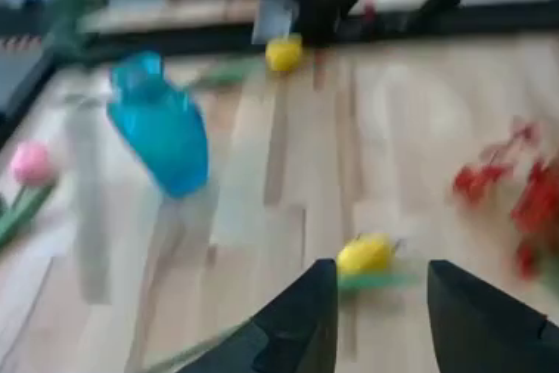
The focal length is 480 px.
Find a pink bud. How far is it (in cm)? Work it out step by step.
Pixel: (28, 161)
Endpoints: (32, 140), (32, 185)
Apparent span = 185 - 140 = 45 px
True span: about 5.0 cm
Distance = focal length * true span / apparent span = 480 * 5.0 / 45 = 53.3 cm
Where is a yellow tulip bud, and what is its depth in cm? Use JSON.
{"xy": [366, 254], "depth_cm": 37.8}
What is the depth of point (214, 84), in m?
0.61
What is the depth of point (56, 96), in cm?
61.7
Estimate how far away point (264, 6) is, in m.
0.69
